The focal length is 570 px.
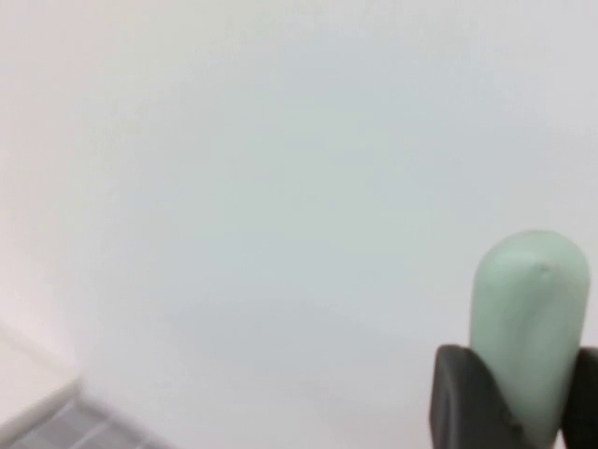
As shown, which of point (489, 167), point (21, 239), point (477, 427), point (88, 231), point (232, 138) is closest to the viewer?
point (477, 427)

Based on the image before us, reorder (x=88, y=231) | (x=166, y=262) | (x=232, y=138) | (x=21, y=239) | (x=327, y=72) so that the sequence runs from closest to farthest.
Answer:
(x=327, y=72) → (x=232, y=138) → (x=166, y=262) → (x=88, y=231) → (x=21, y=239)

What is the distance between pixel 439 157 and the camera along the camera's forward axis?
0.954ft

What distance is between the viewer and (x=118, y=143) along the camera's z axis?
0.430m

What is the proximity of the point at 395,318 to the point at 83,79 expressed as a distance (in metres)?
0.296

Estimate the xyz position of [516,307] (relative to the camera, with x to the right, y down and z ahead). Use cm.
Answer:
(4.5, 1.4, 11.7)

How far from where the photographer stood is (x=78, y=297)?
0.514 metres

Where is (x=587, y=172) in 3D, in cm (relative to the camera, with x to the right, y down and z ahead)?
(13.1, -2.9, 25.8)

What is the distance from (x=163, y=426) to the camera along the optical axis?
488mm

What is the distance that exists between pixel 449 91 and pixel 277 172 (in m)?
0.116

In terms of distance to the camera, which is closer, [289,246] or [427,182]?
[427,182]

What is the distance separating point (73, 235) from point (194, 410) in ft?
0.601

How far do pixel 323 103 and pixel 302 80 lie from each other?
2.1 cm

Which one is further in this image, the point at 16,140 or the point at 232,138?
the point at 16,140

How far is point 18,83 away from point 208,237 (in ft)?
0.767

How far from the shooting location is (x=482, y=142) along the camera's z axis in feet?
0.912

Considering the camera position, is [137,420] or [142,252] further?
[137,420]

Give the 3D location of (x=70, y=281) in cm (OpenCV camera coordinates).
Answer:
(-20.5, 4.0, 51.5)

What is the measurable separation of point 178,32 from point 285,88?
3.90 inches

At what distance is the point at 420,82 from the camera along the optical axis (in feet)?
0.961

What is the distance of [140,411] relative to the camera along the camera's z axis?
0.503m

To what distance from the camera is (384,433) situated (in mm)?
352

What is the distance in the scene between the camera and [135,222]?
442 millimetres
